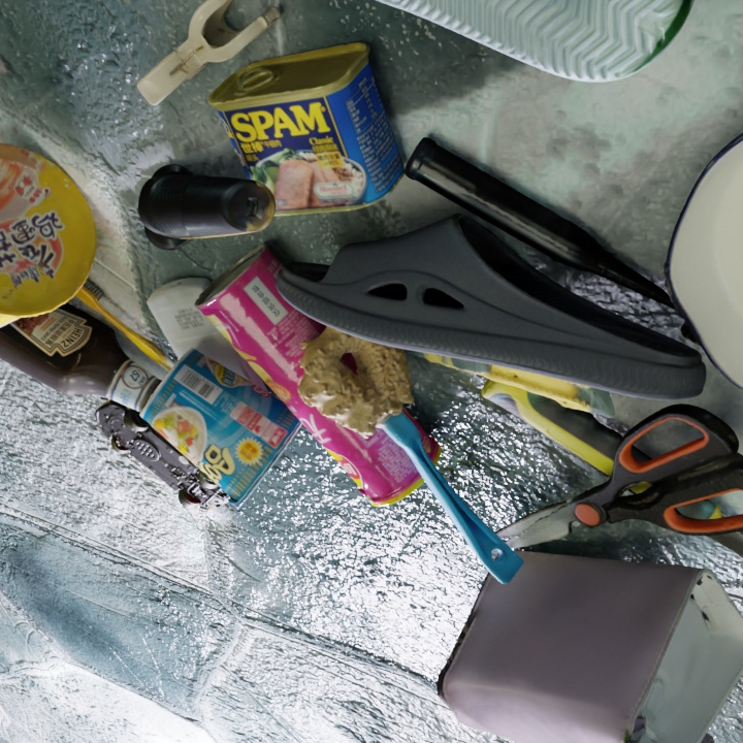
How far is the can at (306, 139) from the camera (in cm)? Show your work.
Edge pixels: (285, 55), (333, 211)
Real size parallel to the image plane ≈ 10.0 cm
Size in pixels = √((333 - 285)² + (211 - 55)²) = 163 px
Focal length ≈ 950 px
Depth = focal length × real size / size in pixels = 950 × 10.0 / 163 = 58.3 cm
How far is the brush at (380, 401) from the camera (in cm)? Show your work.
Edge pixels: (302, 357), (522, 562)
Real size parallel to the image plane ≈ 21.8 cm
Size in pixels = √((522 - 302)² + (562 - 357)²) = 301 px
Depth = focal length × real size / size in pixels = 950 × 21.8 / 301 = 68.8 cm
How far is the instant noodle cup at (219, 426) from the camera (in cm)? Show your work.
Edge pixels: (164, 379), (272, 464)
Real size parallel to the image plane ≈ 11.1 cm
Size in pixels = √((272 - 164)² + (464 - 379)²) = 137 px
Depth = focal length × real size / size in pixels = 950 × 11.1 / 137 = 77.0 cm
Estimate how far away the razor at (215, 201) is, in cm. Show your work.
Edge pixels: (138, 217), (270, 191)
Real size parallel to the image plane ≈ 8.9 cm
Size in pixels = √((270 - 138)² + (217 - 191)²) = 135 px
Depth = focal length × real size / size in pixels = 950 × 8.9 / 135 = 62.6 cm
